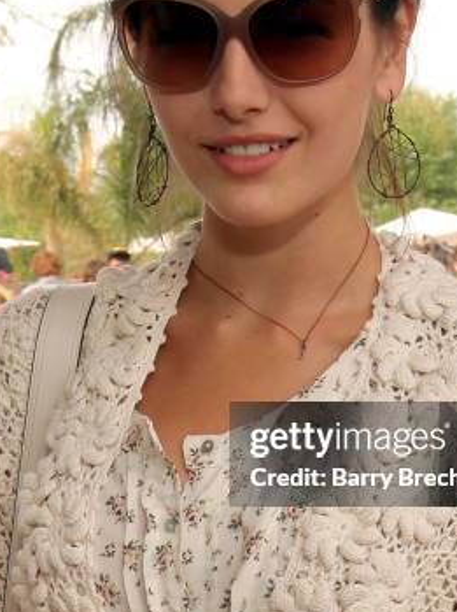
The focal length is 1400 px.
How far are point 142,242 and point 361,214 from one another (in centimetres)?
1442

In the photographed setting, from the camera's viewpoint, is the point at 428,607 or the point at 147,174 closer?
the point at 428,607

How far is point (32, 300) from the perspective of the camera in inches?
36.7

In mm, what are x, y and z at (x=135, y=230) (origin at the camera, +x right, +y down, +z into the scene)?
(-971, -789, 14644)

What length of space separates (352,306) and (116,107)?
0.44 m

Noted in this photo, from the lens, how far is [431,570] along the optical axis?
80cm

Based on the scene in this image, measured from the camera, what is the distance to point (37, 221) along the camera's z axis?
16161 mm

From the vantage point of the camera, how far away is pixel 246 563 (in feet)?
2.64

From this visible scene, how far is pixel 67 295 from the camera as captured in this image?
3.10ft

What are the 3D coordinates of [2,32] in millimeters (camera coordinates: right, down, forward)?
(-2124, -2569, 13145)

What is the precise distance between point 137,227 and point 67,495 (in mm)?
13620

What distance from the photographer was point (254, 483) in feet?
2.75

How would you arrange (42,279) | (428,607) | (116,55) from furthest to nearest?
(42,279), (116,55), (428,607)

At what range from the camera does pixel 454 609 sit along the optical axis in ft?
2.65

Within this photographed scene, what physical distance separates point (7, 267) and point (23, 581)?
1727cm

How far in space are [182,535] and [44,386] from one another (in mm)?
149

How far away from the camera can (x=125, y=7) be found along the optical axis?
34.7 inches

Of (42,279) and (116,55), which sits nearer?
(116,55)

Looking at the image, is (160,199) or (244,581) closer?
(244,581)

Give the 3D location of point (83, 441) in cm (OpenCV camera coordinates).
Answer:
(-9, 8, 86)

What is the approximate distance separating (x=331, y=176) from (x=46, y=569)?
29cm

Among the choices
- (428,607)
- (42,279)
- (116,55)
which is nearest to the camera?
(428,607)

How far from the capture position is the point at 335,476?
83 centimetres
